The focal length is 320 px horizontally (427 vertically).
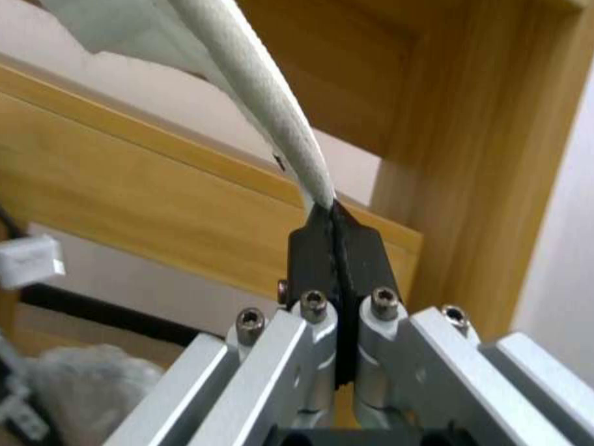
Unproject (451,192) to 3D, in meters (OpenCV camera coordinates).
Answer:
(0.203, -0.031, 0.413)

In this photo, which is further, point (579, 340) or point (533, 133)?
point (579, 340)

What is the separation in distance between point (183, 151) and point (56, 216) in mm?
105

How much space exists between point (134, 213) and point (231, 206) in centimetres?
7.6

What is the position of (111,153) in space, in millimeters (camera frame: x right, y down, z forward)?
(-139, -39, 238)

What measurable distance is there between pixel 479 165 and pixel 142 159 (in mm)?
360

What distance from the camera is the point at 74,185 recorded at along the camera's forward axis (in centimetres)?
23.9

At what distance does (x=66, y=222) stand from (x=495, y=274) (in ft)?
1.30

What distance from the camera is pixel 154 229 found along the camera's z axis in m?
0.26

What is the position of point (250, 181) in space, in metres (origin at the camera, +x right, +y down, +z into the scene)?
(-0.038, -0.025, 0.260)

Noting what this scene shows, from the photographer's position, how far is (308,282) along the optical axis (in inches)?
4.11

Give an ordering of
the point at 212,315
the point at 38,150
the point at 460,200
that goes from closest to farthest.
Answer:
the point at 38,150 < the point at 460,200 < the point at 212,315

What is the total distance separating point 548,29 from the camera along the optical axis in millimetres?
303

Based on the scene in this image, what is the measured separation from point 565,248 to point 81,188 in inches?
55.81

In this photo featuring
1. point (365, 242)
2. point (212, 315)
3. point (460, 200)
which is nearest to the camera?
point (365, 242)

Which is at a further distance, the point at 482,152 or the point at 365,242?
the point at 482,152

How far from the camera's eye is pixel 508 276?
0.32m

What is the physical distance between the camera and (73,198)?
0.24m

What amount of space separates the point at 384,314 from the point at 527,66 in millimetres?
343

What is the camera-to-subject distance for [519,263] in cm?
31.5

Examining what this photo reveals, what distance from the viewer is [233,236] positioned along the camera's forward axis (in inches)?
10.60

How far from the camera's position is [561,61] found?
29.2 cm

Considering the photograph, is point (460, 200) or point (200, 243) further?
point (460, 200)
